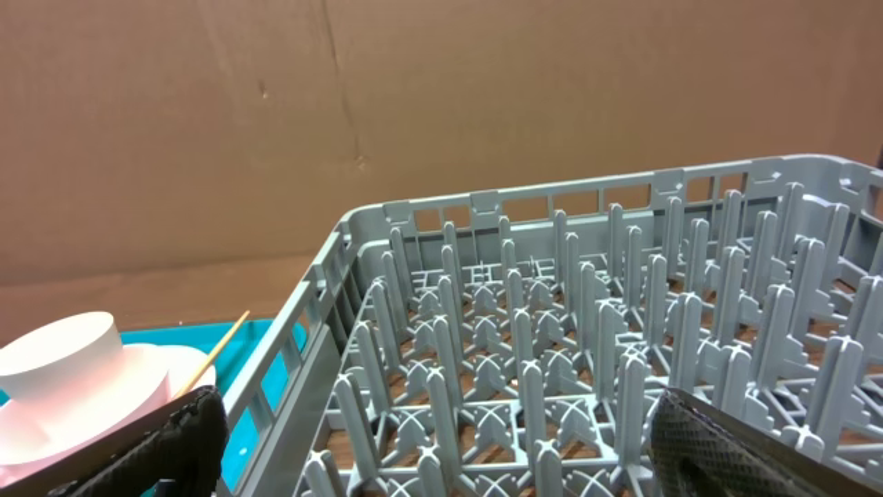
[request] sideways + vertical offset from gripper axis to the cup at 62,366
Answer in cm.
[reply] left 26.0 centimetres, down 13.1 centimetres
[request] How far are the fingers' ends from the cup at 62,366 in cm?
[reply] approx. 33.7 centimetres
